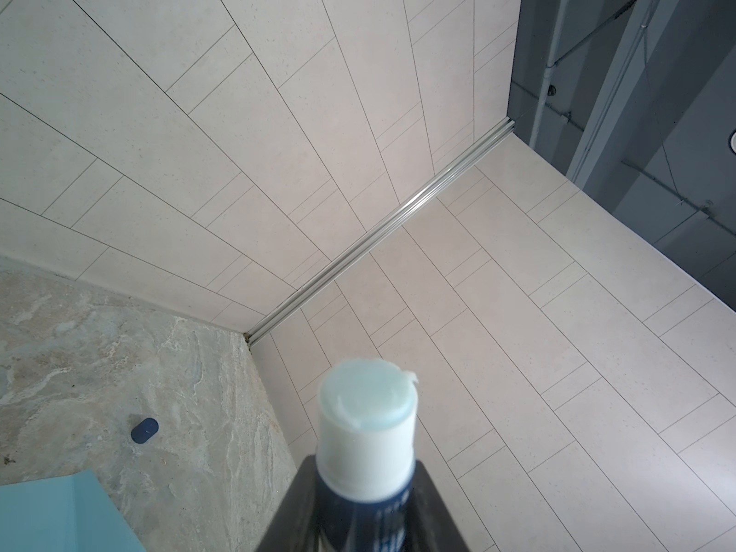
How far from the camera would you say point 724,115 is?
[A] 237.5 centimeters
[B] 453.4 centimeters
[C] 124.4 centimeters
[A] 237.5 centimeters
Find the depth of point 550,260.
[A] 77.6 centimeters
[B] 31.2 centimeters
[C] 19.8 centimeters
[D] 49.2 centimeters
[A] 77.6 centimeters
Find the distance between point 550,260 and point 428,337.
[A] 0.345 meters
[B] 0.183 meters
[A] 0.345 meters
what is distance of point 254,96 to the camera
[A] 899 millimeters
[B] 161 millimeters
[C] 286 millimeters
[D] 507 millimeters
[D] 507 millimeters
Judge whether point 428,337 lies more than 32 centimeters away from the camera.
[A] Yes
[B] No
[A] Yes
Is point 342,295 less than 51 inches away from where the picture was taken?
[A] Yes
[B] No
[A] Yes
